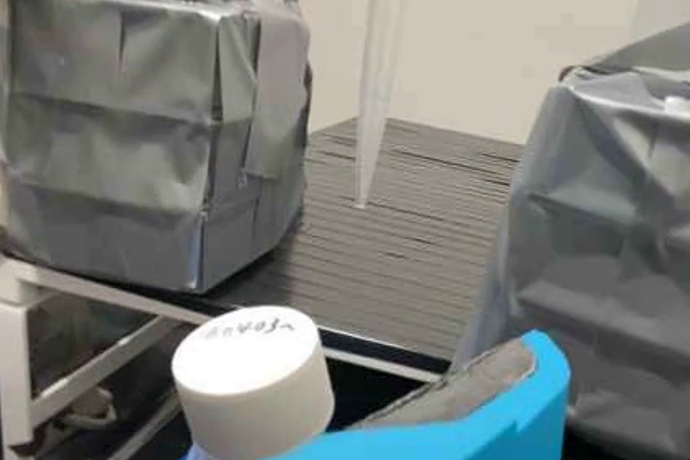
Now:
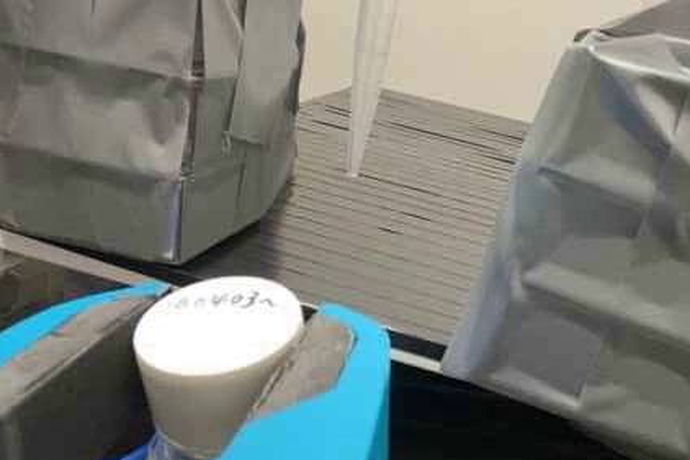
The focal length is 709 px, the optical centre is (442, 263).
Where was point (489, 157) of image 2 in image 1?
[488, 181]
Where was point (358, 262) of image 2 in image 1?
[367, 286]
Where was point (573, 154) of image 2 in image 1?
[559, 182]
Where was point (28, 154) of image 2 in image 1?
[61, 196]
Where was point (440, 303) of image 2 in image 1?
[445, 322]
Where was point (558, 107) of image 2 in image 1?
[544, 140]
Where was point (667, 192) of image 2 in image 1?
[646, 214]
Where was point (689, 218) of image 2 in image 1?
[666, 237]
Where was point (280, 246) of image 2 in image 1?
[293, 272]
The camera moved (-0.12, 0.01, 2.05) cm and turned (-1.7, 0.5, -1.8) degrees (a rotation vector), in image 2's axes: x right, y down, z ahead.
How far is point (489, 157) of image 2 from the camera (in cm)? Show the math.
Match in image 1: (488, 181)
Lens distortion: small
Corrected for the turn = (488, 181) rotated by (1.7, -0.5, 1.8) degrees = (485, 161)
Parallax in x = 485 - 489 = -4 px, too small to triangulate
Depth by eye ≈ 54.2 cm
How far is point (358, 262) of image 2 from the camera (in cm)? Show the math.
Match in image 1: (367, 286)
Lens distortion: small
Corrected for the turn = (367, 286) rotated by (1.7, -0.5, 1.8) degrees = (360, 263)
Parallax in x = 360 - 358 = 2 px, too small to triangulate
Depth by eye ≈ 32.1 cm
